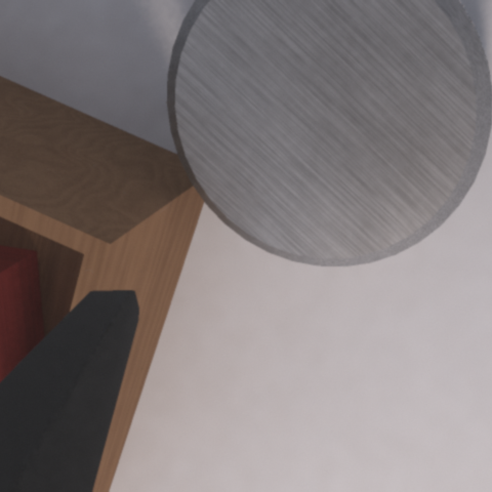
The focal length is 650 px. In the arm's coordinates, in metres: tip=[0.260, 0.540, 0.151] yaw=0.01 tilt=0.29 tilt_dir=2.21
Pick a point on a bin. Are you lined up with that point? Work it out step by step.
Bin: at (49, 195)
Where the gripper would land: (382, 194)
Error right in the image ≈ -0.078 m
Error up in the image ≈ 0.005 m
Image right, in the arm's axes = (cos(yaw), sin(yaw)) = (cos(0.01), sin(0.01)) = (1.000, 0.010)
Image up, in the arm's axes = (-sin(yaw), cos(yaw)) = (-0.010, 1.000)
Move = error right · image right + error up · image up = -0.078 · (1.000, 0.010) + 0.005 · (-0.010, 1.000) = (-0.078, 0.004) m
Target = tip + move = (0.260, 0.540) + (-0.078, 0.004) = (0.182, 0.544) m
Length of the move = √((-0.078)² + 0.004²) = 0.078 m
Lined up (within 0.02 m)? 0.078 ≥ 0.02, so no
